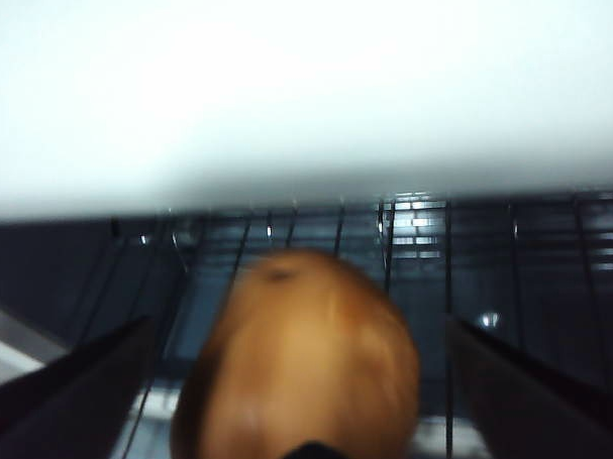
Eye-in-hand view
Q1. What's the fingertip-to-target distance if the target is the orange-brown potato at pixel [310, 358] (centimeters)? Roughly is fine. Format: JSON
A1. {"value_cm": 5}

